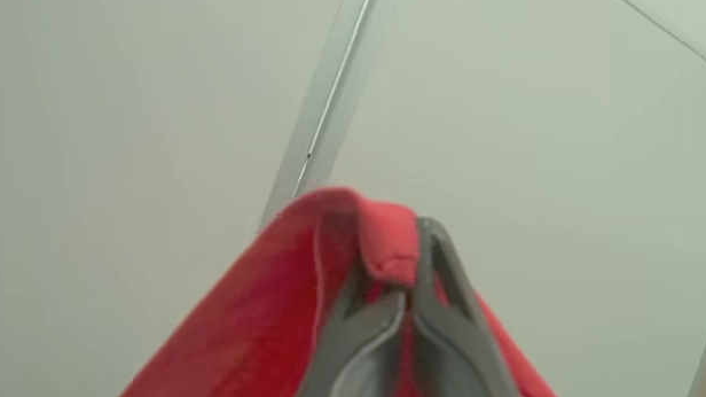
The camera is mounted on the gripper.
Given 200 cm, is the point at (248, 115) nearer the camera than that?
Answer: yep
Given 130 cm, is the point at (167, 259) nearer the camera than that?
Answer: yep
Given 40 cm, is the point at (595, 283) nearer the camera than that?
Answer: nope
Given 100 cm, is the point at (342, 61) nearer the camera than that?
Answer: yep
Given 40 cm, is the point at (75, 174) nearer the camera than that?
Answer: nope
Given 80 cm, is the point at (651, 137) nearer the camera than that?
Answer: nope
